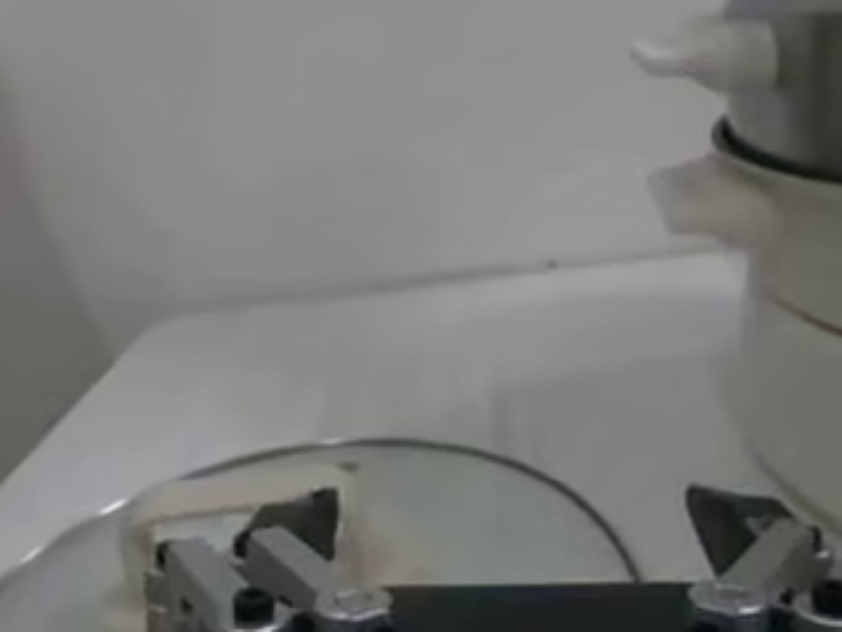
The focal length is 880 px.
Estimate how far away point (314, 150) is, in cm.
66.4
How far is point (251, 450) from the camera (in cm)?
47.4
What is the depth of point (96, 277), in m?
0.699
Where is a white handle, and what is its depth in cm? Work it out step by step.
Position in the image: (713, 203)
Edges: (707, 235), (724, 165)
Size in pixels = sqrt((724 - 707)^2 + (235 - 165)^2) = 72 px
Real size: about 3.0 cm
Distance from the camera = focal length * real size / size in pixels = 880 * 3.0 / 72 = 36.7 cm
